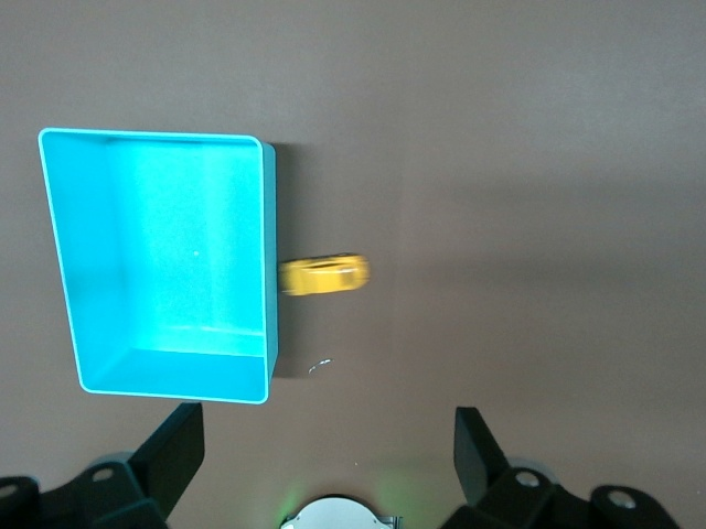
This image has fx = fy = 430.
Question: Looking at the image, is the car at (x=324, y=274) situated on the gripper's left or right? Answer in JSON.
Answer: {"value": "left"}

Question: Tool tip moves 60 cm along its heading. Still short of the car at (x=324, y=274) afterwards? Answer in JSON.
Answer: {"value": false}

